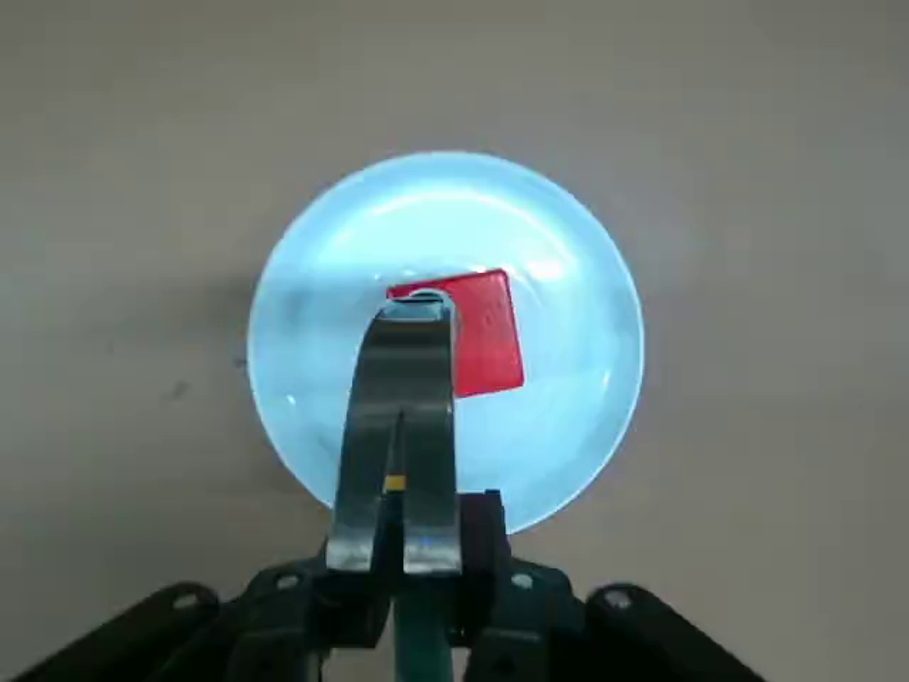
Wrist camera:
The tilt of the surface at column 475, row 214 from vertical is 86°.
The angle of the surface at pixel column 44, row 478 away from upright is 90°.
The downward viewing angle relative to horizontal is 84°.
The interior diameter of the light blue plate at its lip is 0.18 m.
